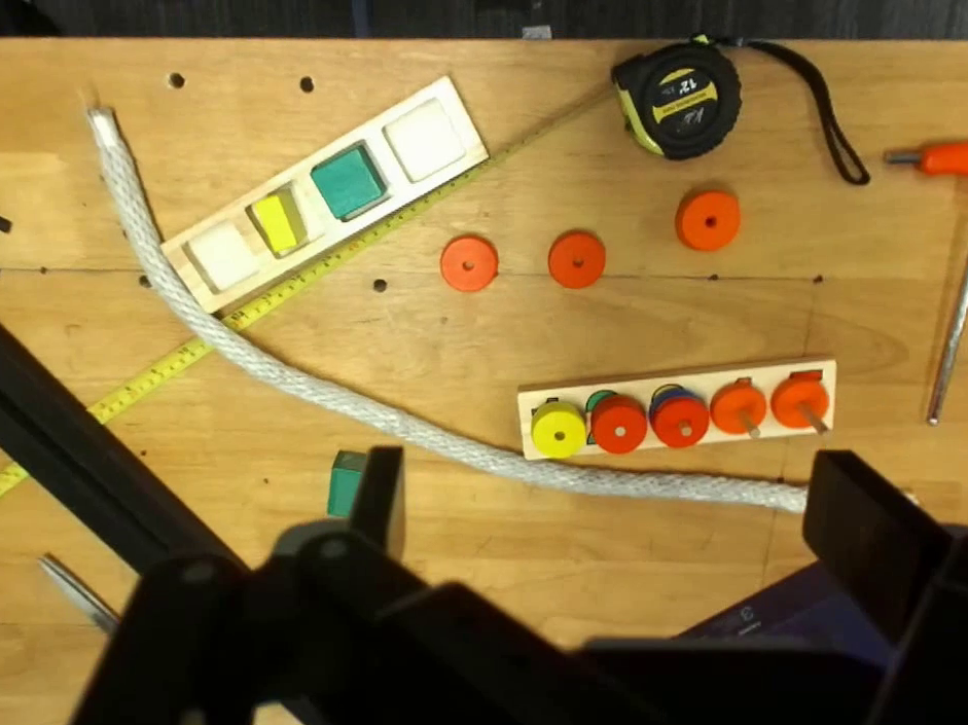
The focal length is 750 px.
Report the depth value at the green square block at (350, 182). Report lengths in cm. 45.8 cm
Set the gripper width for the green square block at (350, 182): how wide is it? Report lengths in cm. 3.8 cm
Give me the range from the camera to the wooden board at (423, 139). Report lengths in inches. 18.2 in
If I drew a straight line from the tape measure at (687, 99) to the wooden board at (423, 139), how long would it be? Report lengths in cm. 15.6 cm
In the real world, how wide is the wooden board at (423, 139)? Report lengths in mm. 54 mm
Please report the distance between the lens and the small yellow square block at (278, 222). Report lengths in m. 0.466 m
